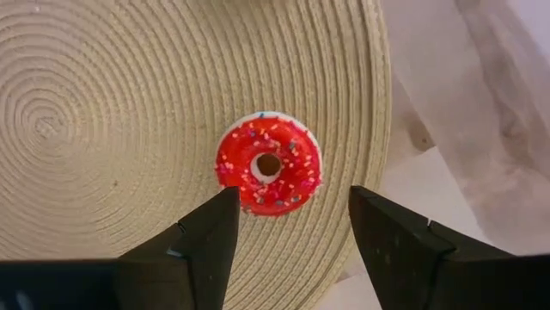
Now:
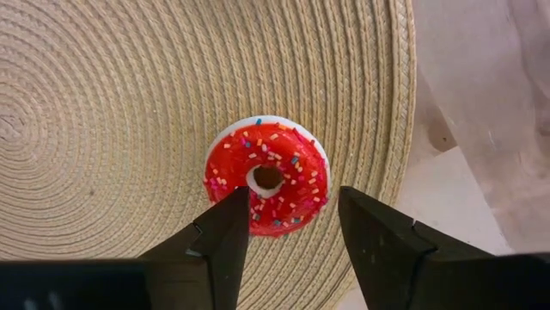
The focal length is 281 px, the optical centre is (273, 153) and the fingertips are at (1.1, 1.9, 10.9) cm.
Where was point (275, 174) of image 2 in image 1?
[275, 161]
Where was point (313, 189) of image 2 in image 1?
[308, 171]
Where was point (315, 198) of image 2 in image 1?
[310, 179]
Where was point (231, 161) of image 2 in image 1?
[238, 148]
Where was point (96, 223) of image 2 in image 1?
[118, 211]
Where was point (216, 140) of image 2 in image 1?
[225, 133]
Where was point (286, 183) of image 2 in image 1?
[285, 167]
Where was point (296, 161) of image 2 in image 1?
[293, 147]
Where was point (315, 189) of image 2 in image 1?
[310, 170]
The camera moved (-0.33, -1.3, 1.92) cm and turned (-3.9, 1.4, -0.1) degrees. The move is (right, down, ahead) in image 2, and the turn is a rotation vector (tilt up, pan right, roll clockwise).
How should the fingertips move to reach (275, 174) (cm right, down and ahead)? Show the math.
Same point in image 1: (275, 161)
Lens distortion: small
Without the rotation = (275, 161) rotated by (3.9, -1.4, 0.1) degrees = (268, 142)
Parallax in y = 142 − 174 = -32 px
Pixels from centre = 142 − 153 = -11 px
Depth = (focal length × move down − pixels from centre × move ahead) ÷ parallax = (281 × (-1.3) − (-11) × 1.92) ÷ (-32) = (-365.3 − (-21.12)) ÷ (-32) = -344.18 ÷ (-32) = 10.8 cm
Right of the camera = (x − centre x) × depth ÷ focal length = (275 − 273) × 10.8 ÷ 281 = 0.1 cm
Down from the camera = (y − centre y) × depth ÷ focal length = (174 − 153) × 10.8 ÷ 281 = 0.8 cm
From the fingertips = (right, down, depth) − fingertips = (0.1, 0.8, 10.8) − (1.1, 1.9, 10.9) = (-1.0, -1.1, -0.1) cm
Is that point where the fingertips would close? maybe
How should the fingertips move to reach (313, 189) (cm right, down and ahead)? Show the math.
Same point in image 1: (308, 171)
Lens distortion: small
Without the rotation = (308, 171) rotated by (3.9, -1.4, 0.1) degrees = (301, 152)
Parallax in y = 152 − 189 = -37 px
Pixels from centre = 152 − 153 = -1 px
Depth = (focal length × move down − pixels from centre × move ahead) ÷ parallax = (281 × (-1.3) − (-1) × 1.92) ÷ (-37) = (-365.3 − (-1.92)) ÷ (-37) = -363.38 ÷ (-37) = 9.8 cm
Right of the camera = (x − centre x) × depth ÷ focal length = (313 − 273) × 9.8 ÷ 281 = 1.4 cm
Down from the camera = (y − centre y) × depth ÷ focal length = (189 − 153) × 9.8 ÷ 281 = 1.3 cm
From the fingertips = (right, down, depth) − fingertips = (1.4, 1.3, 9.8) − (1.1, 1.9, 10.9) = (0.3, -0.6, -1.1) cm
Is that point where the fingertips would close? yes
